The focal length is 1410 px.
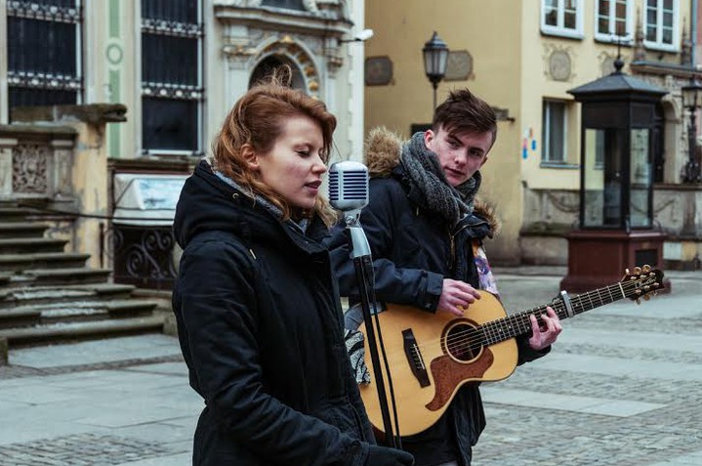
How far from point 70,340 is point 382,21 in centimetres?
1906

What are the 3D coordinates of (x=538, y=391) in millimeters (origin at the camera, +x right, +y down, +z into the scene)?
(1396, 1178, 10472)

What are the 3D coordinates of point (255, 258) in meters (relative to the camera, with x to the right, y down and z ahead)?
(-0.21, 0.05, 3.03)

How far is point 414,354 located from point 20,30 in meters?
17.3

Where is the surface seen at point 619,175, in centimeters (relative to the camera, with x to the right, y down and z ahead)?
(384, -82, 2012)

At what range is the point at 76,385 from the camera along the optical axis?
35.5 ft

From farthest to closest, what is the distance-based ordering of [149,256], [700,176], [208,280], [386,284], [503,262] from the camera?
[700,176] → [503,262] → [149,256] → [386,284] → [208,280]

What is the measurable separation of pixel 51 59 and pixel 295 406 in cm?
1873

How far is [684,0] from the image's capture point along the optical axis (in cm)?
3428

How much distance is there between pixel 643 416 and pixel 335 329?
20.9 ft

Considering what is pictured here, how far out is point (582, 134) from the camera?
20.4 metres

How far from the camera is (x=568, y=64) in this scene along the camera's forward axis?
99.5 feet

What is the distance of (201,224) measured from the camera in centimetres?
307

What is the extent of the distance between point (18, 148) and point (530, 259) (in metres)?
14.0

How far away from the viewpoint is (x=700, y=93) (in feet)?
99.9

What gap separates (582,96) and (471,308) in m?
16.3

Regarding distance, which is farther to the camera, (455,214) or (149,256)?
(149,256)

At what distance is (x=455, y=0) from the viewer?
1184 inches

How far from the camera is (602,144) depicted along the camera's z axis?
20.4 meters

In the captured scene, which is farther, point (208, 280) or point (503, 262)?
point (503, 262)

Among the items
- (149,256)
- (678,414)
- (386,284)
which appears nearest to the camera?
(386,284)

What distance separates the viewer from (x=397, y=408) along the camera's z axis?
4302 millimetres

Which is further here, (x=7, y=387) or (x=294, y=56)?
(x=294, y=56)
